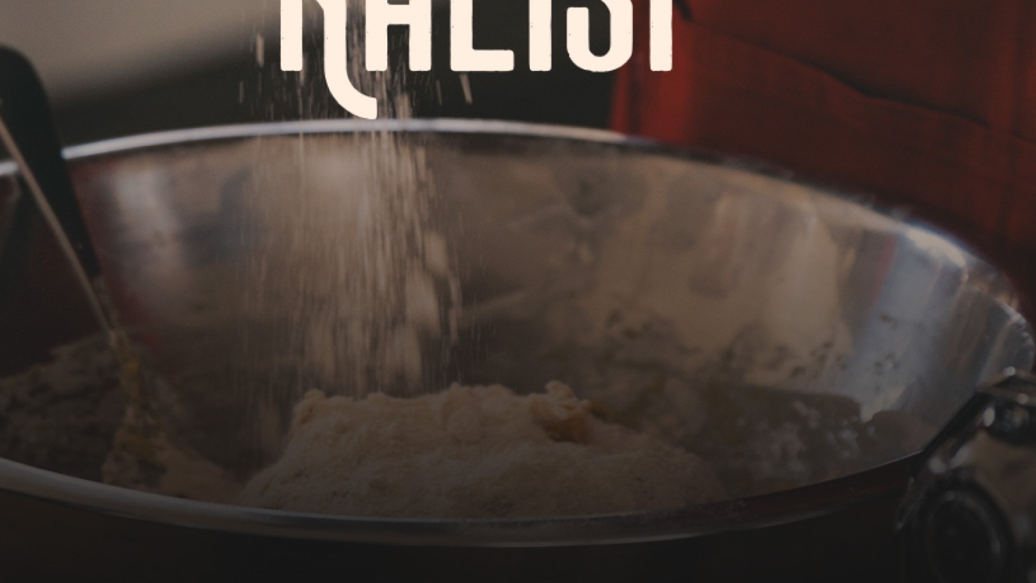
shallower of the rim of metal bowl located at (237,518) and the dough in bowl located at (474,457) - the rim of metal bowl
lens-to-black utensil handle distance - 93 cm
